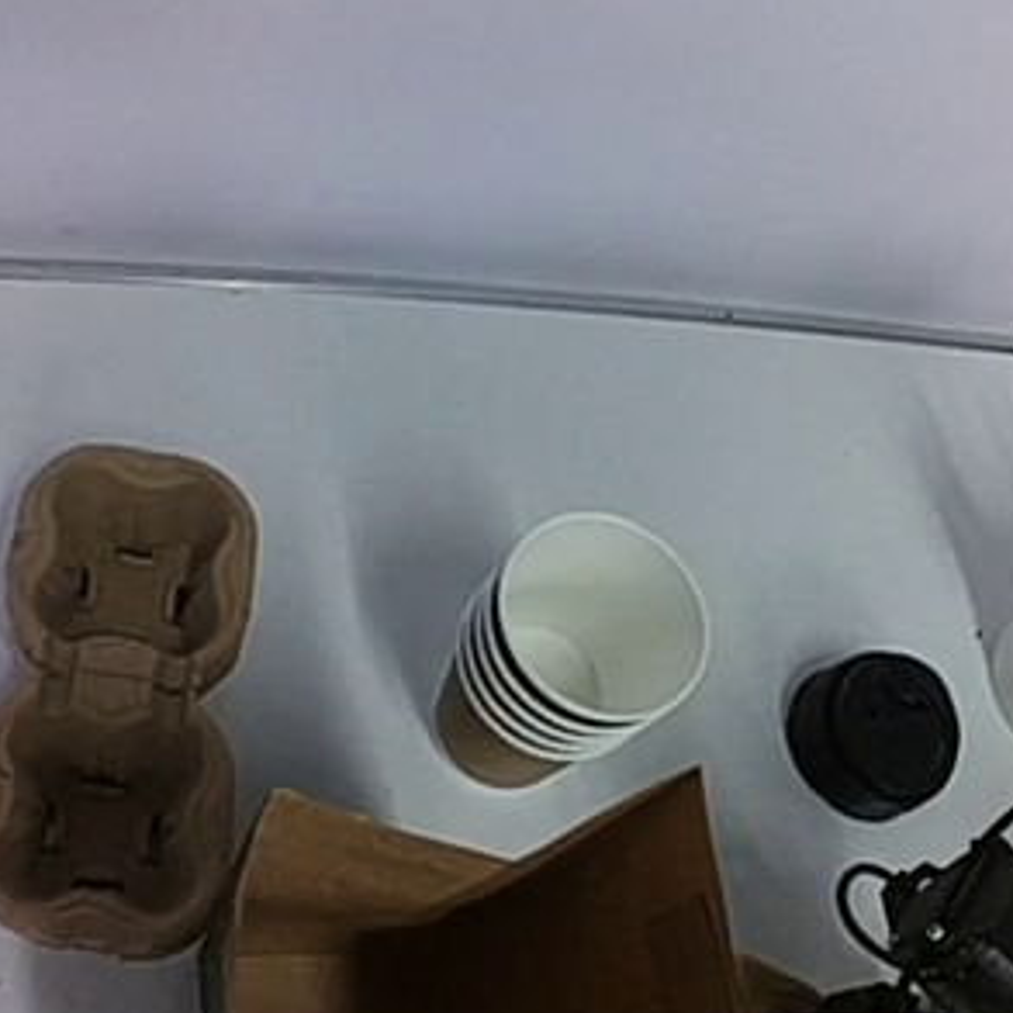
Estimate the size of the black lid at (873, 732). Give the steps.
Physical size: about 8.7 cm
Edge pixels: (845, 661), (906, 811)
Size in pixels = sqrt((906 - 845)^2 + (811 - 661)^2) = 162 px
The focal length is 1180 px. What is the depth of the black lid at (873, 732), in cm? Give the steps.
Distance from the camera = focal length * physical size / size in pixels = 1180 * 8.7 / 162 = 63.4 cm
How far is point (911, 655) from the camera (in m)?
0.635
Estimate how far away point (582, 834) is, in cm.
32.8
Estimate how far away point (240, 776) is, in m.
0.495
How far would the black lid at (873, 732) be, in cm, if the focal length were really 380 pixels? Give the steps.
Distance from the camera = focal length * physical size / size in pixels = 380 * 8.7 / 162 = 20.4 cm
